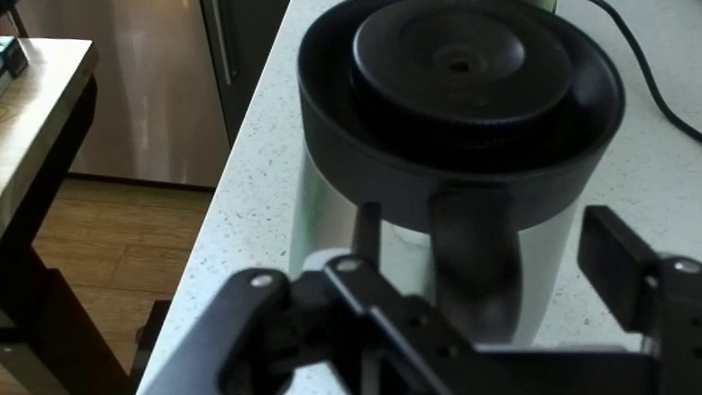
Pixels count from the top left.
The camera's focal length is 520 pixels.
As seen in the photo, which lies farther from the camera: the spot at <497, 330> or the spot at <115, 326>? Answer in a sentence. Answer: The spot at <115, 326> sits farther back.
Give me the depth of the spot at <184, 73>. Answer in a sentence. Answer: Its depth is about 46.4 inches.
The spot at <625, 242> and the spot at <509, 12>: how much farther off is the second one? Tell me briefly. Answer: Roughly 3.5 inches farther from the camera.
what is distance of the spot at <169, 294> to the camera
Tell me briefly. Answer: Estimated at 53.7 inches.
What's the range from the camera to the spot at <691, 302>? Answer in a sentence. Answer: The camera is 3.8 inches from the spot at <691, 302>.
